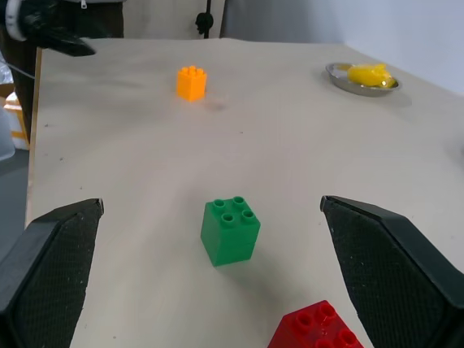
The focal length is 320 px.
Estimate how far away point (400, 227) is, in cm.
7.2
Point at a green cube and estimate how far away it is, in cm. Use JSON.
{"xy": [228, 231], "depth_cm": 21.8}
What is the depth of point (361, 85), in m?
0.56
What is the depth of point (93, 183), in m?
0.30
